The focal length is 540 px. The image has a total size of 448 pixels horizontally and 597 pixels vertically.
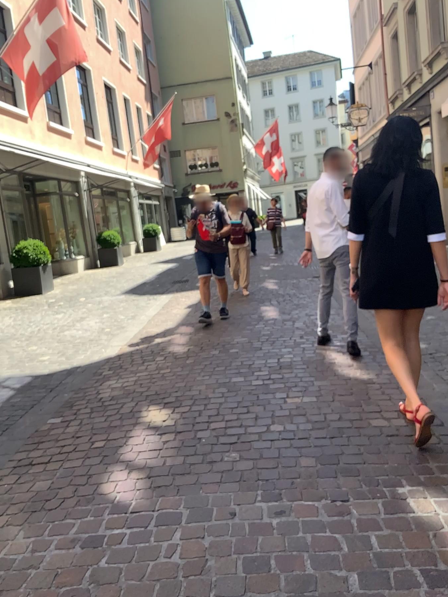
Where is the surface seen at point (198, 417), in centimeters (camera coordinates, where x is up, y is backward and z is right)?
(-77, -346, -16)

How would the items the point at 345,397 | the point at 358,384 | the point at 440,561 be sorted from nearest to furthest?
1. the point at 440,561
2. the point at 345,397
3. the point at 358,384

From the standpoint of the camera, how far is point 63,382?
15.1ft

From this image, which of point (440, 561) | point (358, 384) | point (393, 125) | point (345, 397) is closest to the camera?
point (440, 561)

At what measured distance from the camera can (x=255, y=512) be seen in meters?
2.30

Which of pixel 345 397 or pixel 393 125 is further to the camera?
pixel 345 397

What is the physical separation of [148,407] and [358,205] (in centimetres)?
198

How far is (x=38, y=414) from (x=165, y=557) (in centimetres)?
214

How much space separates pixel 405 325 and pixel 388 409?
691mm

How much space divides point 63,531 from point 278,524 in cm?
93

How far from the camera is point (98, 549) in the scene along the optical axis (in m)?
2.18

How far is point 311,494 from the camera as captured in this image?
2407 millimetres

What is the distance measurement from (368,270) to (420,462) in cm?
102

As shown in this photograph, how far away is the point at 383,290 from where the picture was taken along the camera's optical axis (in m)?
2.89

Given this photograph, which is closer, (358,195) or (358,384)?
(358,195)

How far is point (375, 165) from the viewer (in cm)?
283

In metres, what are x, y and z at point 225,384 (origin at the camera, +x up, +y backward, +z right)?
(-0.66, -4.09, 0.02)

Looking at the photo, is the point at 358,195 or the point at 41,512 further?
the point at 358,195

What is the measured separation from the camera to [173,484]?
262 cm

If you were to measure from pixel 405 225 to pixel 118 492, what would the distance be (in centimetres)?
198

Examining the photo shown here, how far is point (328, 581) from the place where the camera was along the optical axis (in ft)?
6.08

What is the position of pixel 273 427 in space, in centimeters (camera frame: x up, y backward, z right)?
(-76, -318, 29)

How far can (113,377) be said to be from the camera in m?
4.61
